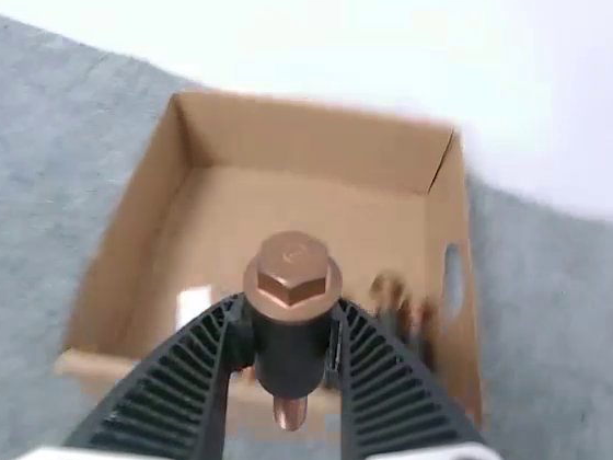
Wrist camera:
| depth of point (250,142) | 35.8 cm |
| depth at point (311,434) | 27.2 cm |
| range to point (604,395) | 30.1 cm |
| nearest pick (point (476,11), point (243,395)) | point (243,395) |
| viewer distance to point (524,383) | 30.0 cm |
